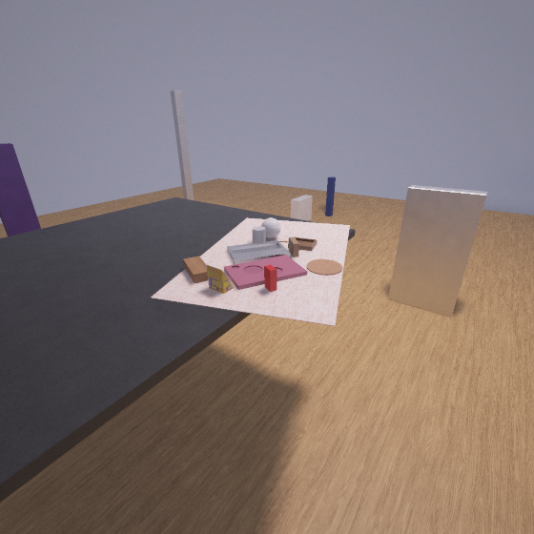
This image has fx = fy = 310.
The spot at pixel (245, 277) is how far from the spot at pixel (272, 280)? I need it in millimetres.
92
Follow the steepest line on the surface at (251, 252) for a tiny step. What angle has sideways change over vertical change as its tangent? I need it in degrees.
85
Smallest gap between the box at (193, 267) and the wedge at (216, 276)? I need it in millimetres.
25
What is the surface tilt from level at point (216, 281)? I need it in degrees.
90
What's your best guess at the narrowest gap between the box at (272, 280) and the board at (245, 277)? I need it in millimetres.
12
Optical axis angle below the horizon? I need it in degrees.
25
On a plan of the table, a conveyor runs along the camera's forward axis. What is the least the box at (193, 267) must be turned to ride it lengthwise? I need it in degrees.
27
